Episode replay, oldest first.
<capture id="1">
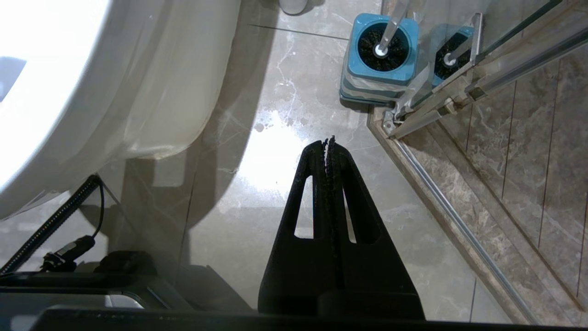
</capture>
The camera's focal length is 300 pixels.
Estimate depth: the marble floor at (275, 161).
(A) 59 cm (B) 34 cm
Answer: (A) 59 cm
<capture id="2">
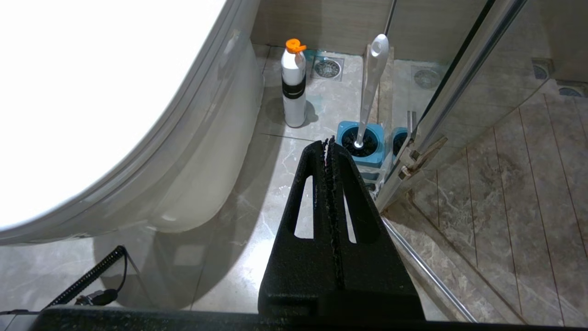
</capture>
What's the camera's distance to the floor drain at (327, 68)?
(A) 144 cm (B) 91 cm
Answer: (B) 91 cm
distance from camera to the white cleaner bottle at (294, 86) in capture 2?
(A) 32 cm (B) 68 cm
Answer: (B) 68 cm
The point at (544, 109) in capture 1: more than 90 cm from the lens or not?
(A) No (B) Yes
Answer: (A) No
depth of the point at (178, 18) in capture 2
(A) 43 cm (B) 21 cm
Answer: (A) 43 cm
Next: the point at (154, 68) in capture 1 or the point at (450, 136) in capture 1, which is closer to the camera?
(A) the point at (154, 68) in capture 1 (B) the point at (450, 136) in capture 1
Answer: (A) the point at (154, 68) in capture 1
